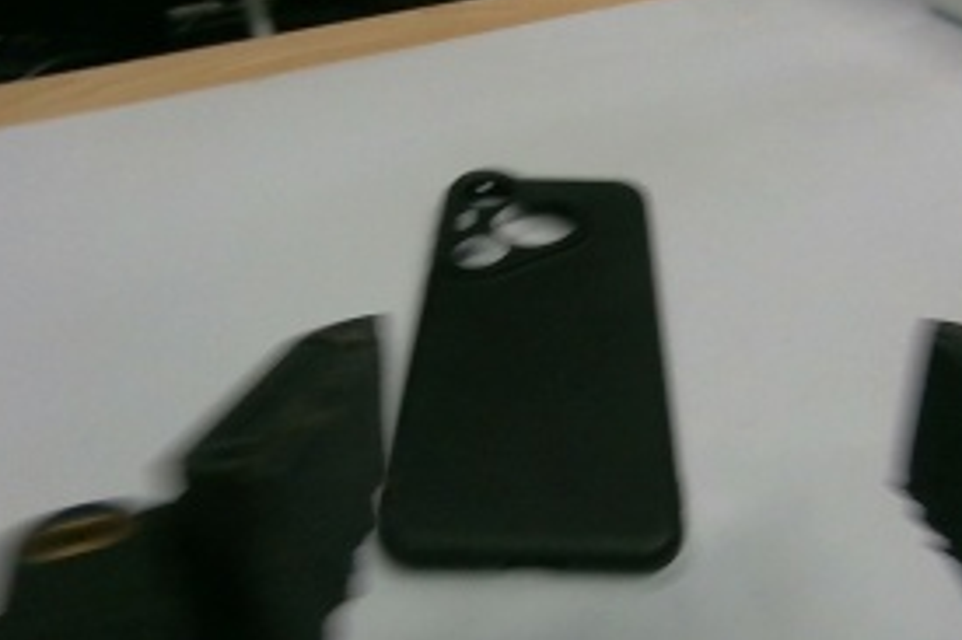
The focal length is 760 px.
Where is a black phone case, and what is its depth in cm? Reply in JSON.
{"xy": [533, 484], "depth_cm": 19.5}
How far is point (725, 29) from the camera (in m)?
0.426
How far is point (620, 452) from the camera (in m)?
0.203
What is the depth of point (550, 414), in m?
0.212
